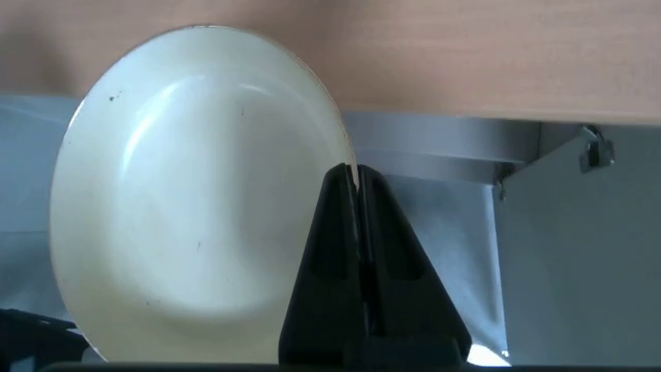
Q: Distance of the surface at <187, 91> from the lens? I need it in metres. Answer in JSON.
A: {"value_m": 0.167}
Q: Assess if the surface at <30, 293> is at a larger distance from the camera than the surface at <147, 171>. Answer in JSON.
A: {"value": true}
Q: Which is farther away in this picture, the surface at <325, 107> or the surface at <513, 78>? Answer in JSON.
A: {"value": "surface at <513, 78>"}
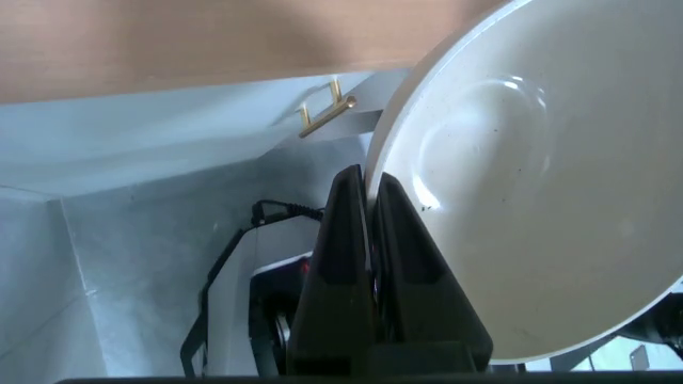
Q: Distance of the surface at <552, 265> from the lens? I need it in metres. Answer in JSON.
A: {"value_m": 0.167}
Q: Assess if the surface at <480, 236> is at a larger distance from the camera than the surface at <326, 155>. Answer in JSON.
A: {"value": false}
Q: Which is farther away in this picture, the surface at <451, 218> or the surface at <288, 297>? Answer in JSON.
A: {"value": "surface at <288, 297>"}
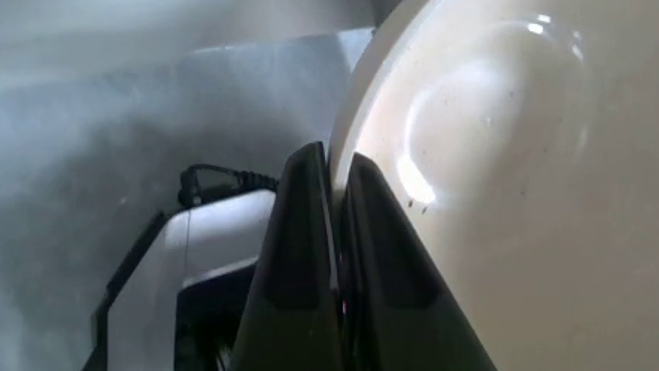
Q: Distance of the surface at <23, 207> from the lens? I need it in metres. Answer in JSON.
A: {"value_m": 0.699}
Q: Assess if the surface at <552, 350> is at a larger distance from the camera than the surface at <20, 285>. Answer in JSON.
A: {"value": false}
